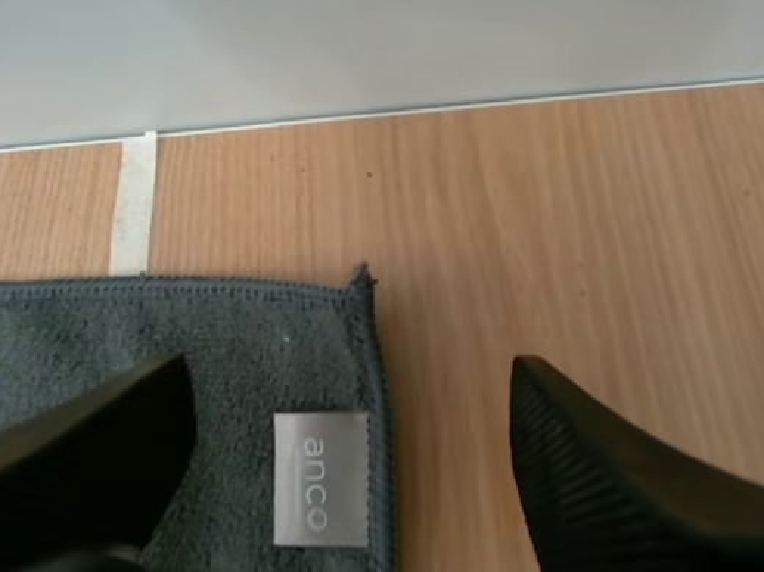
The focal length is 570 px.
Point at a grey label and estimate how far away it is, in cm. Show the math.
Pixel: (323, 479)
Edges: (275, 479), (369, 479)
Apparent size = 369 - 275 = 94 px
Real size ≈ 2.4 cm
Depth = focal length × real size / apparent size = 570 × 2.4 / 94 = 14.6 cm
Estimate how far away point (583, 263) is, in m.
0.152
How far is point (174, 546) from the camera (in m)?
0.141
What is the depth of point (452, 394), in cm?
14.6
